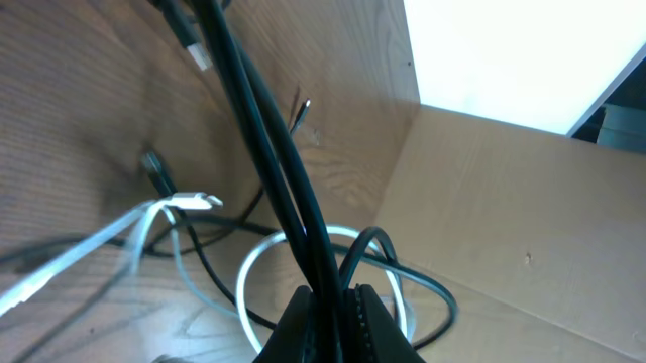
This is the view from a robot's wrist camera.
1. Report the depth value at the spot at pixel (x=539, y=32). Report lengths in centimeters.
53 centimeters from the camera.
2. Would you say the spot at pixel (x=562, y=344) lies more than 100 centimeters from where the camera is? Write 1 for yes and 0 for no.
0
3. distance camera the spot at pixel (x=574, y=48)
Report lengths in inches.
It's 21 inches away.
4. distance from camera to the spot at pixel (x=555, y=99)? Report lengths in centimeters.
66 centimeters from the camera.
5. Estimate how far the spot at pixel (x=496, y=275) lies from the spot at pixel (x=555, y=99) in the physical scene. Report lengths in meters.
Around 0.39 meters.
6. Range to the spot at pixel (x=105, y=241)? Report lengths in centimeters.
Around 23 centimeters.
